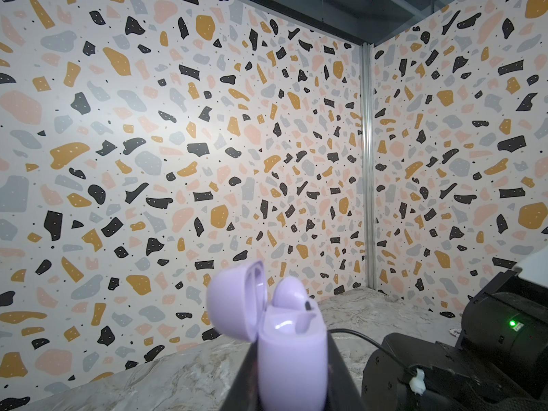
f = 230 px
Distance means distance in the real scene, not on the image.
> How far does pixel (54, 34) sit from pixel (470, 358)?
Estimated: 0.839 m.
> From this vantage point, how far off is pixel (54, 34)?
It's about 0.525 m away.
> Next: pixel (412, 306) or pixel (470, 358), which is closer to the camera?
Closer: pixel (470, 358)
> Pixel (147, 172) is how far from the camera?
It's roughly 0.611 m from the lens.
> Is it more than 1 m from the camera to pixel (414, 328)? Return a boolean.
false
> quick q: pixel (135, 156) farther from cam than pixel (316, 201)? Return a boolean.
false
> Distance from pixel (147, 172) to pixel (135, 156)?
I get 0.042 m.
